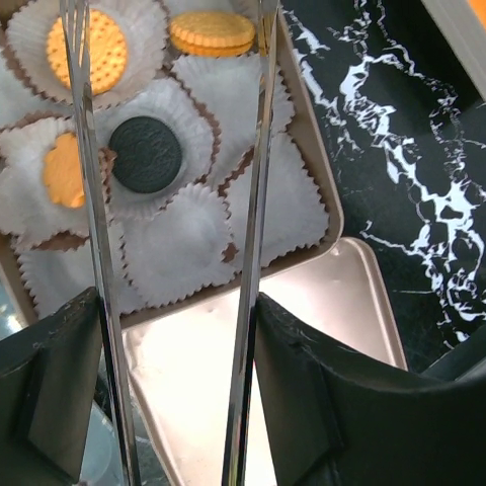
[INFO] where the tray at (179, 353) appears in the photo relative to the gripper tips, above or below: below
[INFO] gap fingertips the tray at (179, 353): 140mm
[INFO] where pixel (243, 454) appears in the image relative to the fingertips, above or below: below
